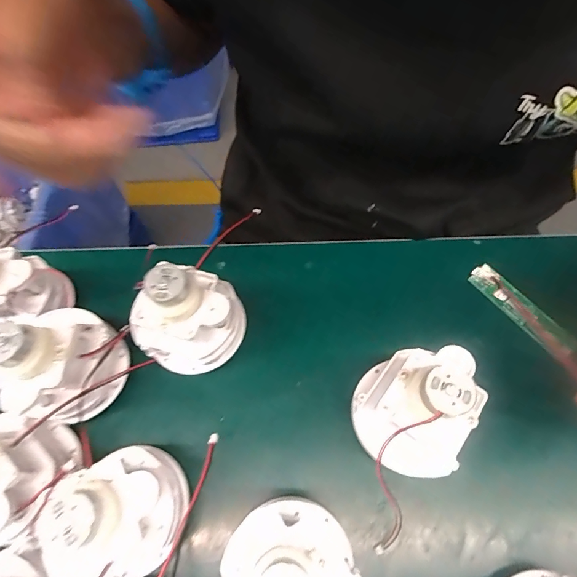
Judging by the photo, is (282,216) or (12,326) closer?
(12,326)

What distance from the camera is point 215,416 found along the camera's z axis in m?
0.263

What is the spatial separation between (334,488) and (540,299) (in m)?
0.204

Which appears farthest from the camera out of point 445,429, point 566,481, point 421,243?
point 421,243

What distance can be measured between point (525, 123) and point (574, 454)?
208 millimetres

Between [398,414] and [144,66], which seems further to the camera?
[144,66]

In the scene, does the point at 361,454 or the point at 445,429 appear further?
the point at 361,454

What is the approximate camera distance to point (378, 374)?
0.257 meters

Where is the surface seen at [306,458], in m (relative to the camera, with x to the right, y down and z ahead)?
(0.012, 0.116, 0.258)

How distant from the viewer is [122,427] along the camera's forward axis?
0.845 feet

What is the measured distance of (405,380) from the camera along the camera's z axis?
0.679 ft

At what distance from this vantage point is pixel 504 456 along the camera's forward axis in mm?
256

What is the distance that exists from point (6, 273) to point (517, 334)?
0.354 meters

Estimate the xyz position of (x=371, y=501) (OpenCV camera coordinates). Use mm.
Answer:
(52, 134, 238)

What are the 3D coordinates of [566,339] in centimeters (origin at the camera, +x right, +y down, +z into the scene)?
(19.2, 3.5, 26.6)

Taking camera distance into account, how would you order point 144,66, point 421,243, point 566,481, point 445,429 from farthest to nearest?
point 421,243, point 144,66, point 566,481, point 445,429

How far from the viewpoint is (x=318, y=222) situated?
1.131 ft

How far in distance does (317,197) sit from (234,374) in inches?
6.17

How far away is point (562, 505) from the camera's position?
0.236 meters

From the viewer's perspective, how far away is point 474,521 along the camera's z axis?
0.241 m

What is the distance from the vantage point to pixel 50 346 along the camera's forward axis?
8.61 inches

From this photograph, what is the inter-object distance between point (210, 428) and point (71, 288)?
15.0cm
